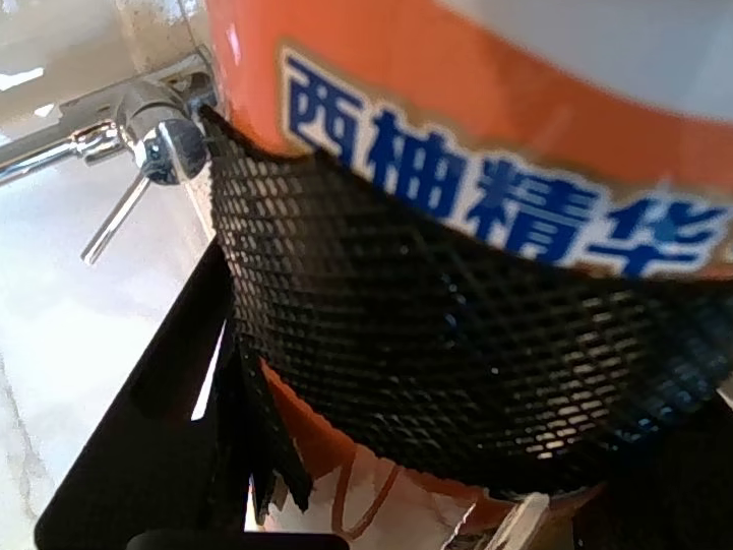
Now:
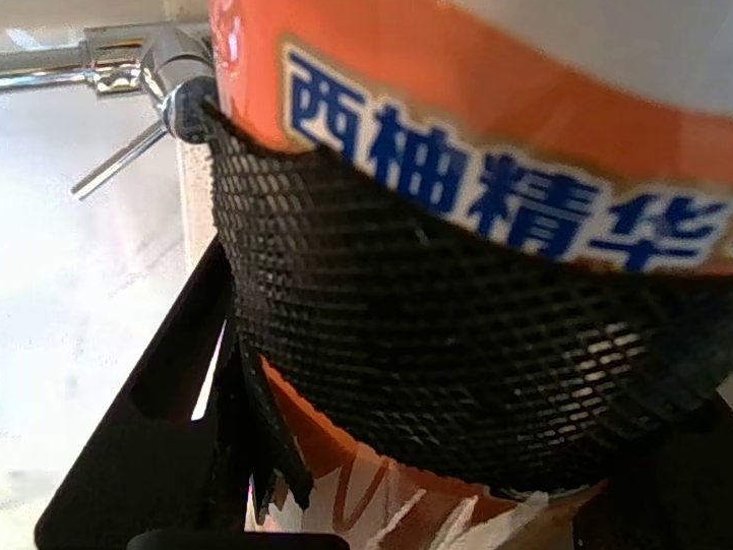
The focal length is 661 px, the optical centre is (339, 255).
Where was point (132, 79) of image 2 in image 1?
[112, 140]
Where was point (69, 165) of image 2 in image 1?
[94, 231]
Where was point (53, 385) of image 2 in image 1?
hidden
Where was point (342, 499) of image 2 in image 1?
on the gripper
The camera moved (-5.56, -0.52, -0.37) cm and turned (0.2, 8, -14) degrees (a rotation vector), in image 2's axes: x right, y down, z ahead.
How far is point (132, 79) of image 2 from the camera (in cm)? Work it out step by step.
Match in image 1: (112, 140)
Lens distortion: small
With the camera's turn undone = (112, 140) rotated by (-0.2, -8, 14) degrees = (41, 70)
Shift in x = 41 - 132 = -91 px
Pixels from centre = 41 - 339 = -298 px
Depth = (focal length · move right - pixels from centre · move ahead) / shift = (661 · (-5.56) - (-298) · (-0.37)) / (-91) = (-3675.16 - 110.26) / (-91) = -3785.42 / (-91) = 41.6 cm
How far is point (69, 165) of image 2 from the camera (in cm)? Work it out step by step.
Match in image 1: (94, 231)
Lens distortion: small
With the camera's turn undone = (94, 231) rotated by (-0.2, -8, 14) degrees = (-2, 158)
Shift in x = -2 - 69 = -71 px
Pixels from centre = -2 - 339 = -341 px
Depth = (focal length · move right - pixels from centre · move ahead) / shift = (661 · (-5.56) - (-341) · (-0.37)) / (-71) = (-3675.16 - 126.17) / (-71) = -3801.33 / (-71) = 53.5 cm
